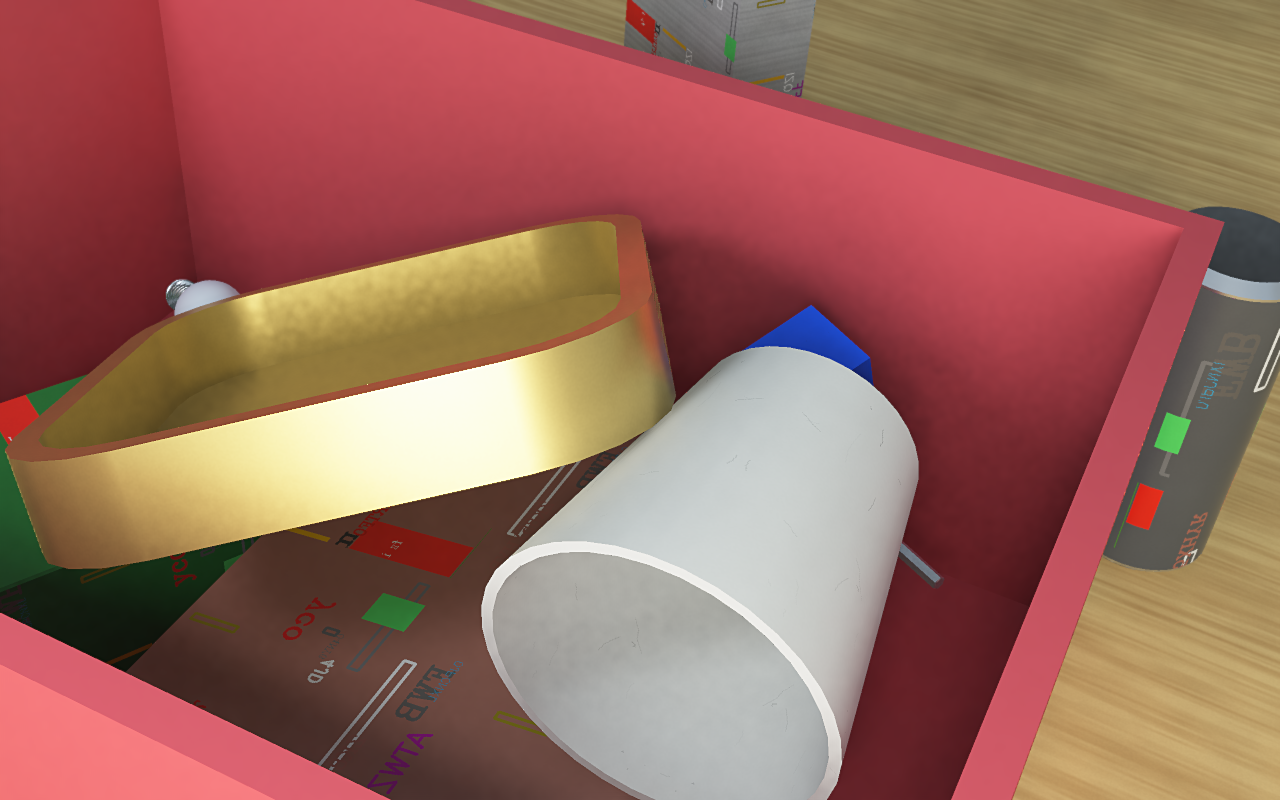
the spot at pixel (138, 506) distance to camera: 36.3 centimetres
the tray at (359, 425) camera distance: 35.9 centimetres
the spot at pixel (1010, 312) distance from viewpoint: 50.1 centimetres
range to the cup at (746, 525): 33.6 centimetres
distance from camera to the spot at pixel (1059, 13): 95.9 centimetres
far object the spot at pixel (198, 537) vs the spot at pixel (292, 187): The spot at pixel (292, 187)
